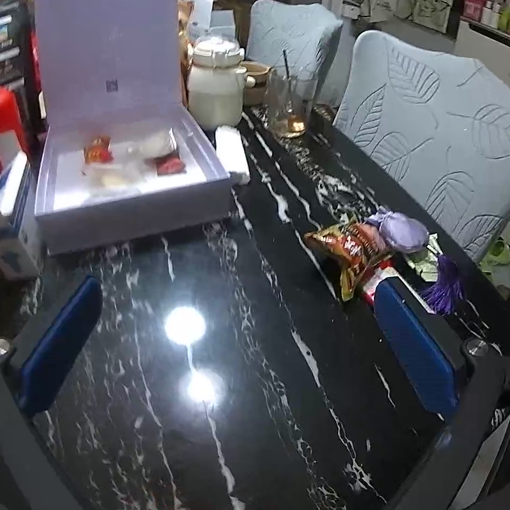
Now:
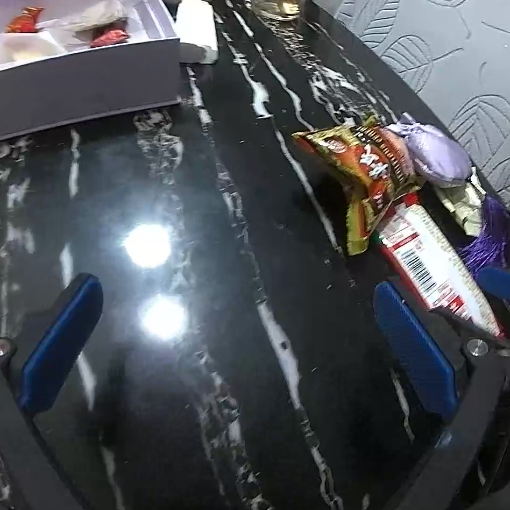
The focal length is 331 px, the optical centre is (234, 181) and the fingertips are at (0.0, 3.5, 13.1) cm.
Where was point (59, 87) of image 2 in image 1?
[152, 211]
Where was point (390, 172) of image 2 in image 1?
[363, 251]
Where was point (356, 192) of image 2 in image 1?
[344, 265]
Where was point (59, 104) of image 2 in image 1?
[151, 220]
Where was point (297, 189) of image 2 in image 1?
[311, 267]
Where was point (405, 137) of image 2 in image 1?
[379, 224]
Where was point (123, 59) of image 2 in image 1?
[194, 193]
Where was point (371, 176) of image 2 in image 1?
[351, 254]
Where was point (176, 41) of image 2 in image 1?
[227, 179]
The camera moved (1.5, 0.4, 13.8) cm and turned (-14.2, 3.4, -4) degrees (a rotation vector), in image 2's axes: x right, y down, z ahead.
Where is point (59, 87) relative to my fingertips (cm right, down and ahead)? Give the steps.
Same point in image 1: (152, 211)
Lens distortion: too large to triangulate
Depth ≈ 20.0 cm
Right of the camera ≈ -12.2 cm
Down from the camera ≈ -6.5 cm
Offset = (right, down, depth) - fingertips = (-12.2, -6.5, 20.0) - (0.0, 3.5, 13.1) = (-12.2, -10.0, 6.9) cm
Between the fingers? no
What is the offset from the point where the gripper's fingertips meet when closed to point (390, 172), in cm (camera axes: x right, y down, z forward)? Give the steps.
Same point in image 1: (363, 251)
Lens distortion: large, but it mostly cancels out here
Without the rotation = (363, 251) rotated by (14.2, -3.4, 4) degrees = (336, 175)
Disparity in x = 336 - 390 = -54 px
Pixels from centre = 336 - 234 = 102 px
Depth = (focal length × move right - pixels from centre × move ahead) / disparity = (331 × 1.5 - 102 × 13.8) / (-54) = (496.5 - 1407.6) / (-54) = -911.1 / (-54) = 16.9 cm
Right of the camera ≈ 8.6 cm
Down from the camera ≈ -0.5 cm
Offset = (right, down, depth) - fingertips = (8.6, -0.5, 16.9) - (0.0, 3.5, 13.1) = (8.6, -4.0, 3.8) cm
Between the fingers? no
